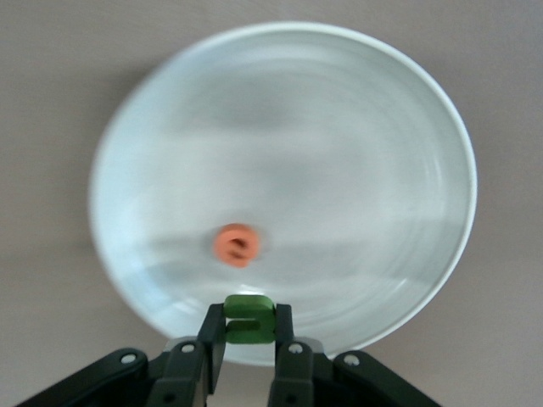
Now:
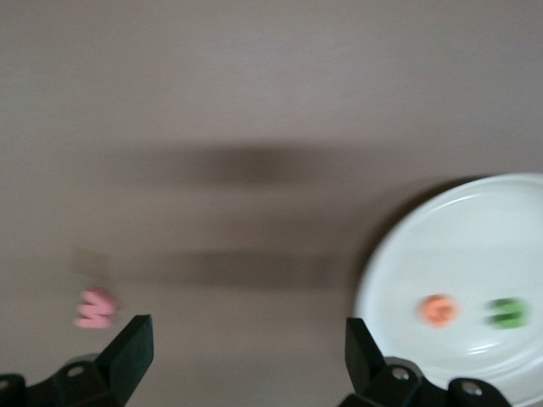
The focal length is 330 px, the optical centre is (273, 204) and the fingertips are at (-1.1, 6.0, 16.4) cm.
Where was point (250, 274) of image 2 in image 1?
out of view
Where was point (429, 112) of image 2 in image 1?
out of view
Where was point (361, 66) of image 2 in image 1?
out of view
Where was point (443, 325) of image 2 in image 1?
[246, 263]
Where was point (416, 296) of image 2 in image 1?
[206, 227]
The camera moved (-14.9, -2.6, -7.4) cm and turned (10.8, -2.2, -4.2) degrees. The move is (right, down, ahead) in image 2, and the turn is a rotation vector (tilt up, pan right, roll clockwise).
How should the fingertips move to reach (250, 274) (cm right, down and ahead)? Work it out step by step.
Match in image 1: out of view, so can't triangulate
Depth ≈ 26.6 cm
Right of the camera = (x - centre x) × depth / focal length = (250 - 273) × 26.6 / 330 = -1.9 cm
Down from the camera = (y - centre y) × depth / focal length = (274 - 204) × 26.6 / 330 = 5.6 cm
Offset = (right, down, depth) - fingertips = (-1.9, 5.6, 26.6) - (-1.1, 6.0, 16.4) = (-0.8, -0.4, 10.2) cm
Is that point where the fingertips would close? no
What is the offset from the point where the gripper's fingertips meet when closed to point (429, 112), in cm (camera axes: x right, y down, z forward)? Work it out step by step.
Match in image 1: out of view, so can't triangulate
Depth ≈ 23.3 cm
Right of the camera = (x - centre x) × depth / focal length = (429 - 273) × 23.3 / 330 = 11.0 cm
Down from the camera = (y - centre y) × depth / focal length = (112 - 204) × 23.3 / 330 = -6.5 cm
Offset = (right, down, depth) - fingertips = (11.0, -6.5, 23.3) - (-1.1, 6.0, 16.4) = (12.1, -12.5, 6.9) cm
Is that point where the fingertips would close? no
